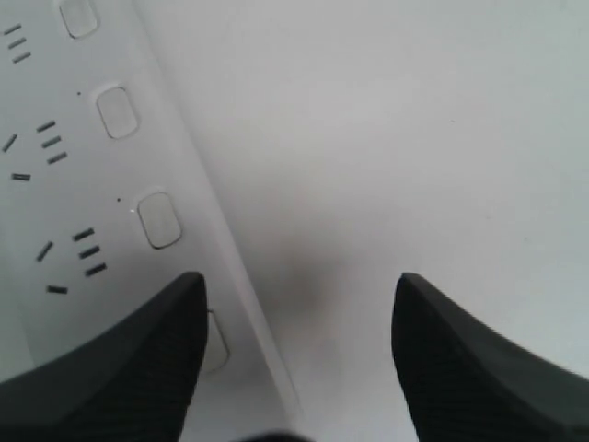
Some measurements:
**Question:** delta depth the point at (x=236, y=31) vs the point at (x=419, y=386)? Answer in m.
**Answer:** 0.090

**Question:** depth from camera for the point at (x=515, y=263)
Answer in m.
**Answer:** 0.165

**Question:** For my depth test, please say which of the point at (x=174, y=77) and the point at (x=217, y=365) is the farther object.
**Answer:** point at (x=174, y=77)

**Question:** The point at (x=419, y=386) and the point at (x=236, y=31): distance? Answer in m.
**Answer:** 0.153

